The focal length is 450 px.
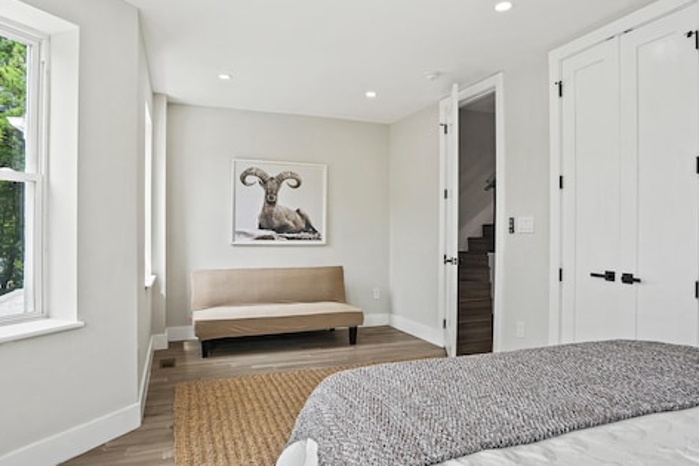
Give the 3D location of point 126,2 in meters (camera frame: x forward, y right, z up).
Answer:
(2.63, -1.29, 1.34)

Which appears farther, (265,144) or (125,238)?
(265,144)

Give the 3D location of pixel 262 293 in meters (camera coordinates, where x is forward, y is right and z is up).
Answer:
(4.84, -0.93, -0.65)

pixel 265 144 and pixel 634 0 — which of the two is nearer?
pixel 634 0

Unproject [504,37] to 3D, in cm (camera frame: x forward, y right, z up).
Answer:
(312, 106, 134)

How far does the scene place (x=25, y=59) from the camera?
7.56 ft

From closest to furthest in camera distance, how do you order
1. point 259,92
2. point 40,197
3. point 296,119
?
1. point 40,197
2. point 259,92
3. point 296,119

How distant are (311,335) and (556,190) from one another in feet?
9.70

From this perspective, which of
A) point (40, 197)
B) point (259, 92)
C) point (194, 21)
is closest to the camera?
point (40, 197)

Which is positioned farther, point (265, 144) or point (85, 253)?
point (265, 144)

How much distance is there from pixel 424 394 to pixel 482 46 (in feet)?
9.21

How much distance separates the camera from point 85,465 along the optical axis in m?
2.18

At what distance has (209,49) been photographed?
332cm

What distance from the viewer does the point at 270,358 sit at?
159 inches

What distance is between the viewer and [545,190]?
129 inches

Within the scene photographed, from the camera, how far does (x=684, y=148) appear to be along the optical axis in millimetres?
2400

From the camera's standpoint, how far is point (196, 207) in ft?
15.7

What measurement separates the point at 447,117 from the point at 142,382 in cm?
322

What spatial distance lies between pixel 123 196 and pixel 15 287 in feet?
2.30

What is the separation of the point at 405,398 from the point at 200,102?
4.25 meters

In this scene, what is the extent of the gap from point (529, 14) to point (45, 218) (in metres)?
2.98

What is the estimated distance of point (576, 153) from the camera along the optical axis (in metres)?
3.03

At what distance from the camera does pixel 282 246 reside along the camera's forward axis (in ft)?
16.8
